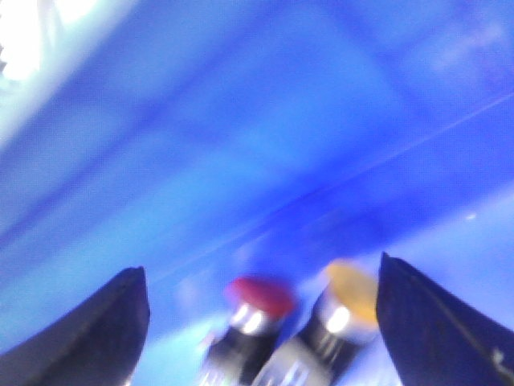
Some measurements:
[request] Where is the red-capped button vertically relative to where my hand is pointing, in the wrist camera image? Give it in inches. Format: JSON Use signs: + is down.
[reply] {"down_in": 2.3}
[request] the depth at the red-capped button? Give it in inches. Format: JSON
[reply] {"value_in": 8.3}
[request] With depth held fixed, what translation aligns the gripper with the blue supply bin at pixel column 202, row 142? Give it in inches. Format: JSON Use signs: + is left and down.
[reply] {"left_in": 1.0, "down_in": -1.2}
